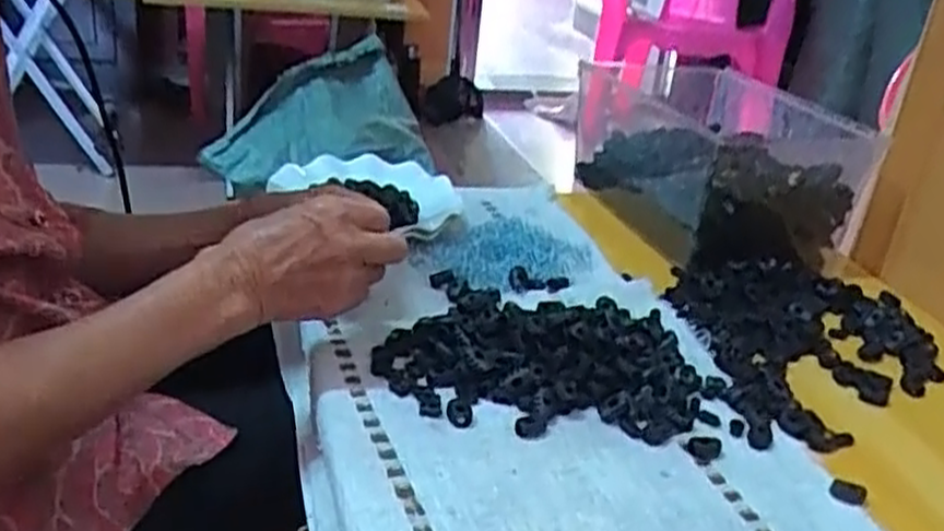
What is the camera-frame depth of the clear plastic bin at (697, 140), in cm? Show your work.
Edge pixels: (575, 159), (876, 173)
Actual size across the line of sight ≈ 32.9 cm
Size in the image = √((876 − 575)² + (173 − 159)²) = 301 px
Focal length ≈ 870 px
Distance from the camera = focal length × actual size ÷ size in the image = 870 × 32.9 ÷ 301 = 95.1 cm
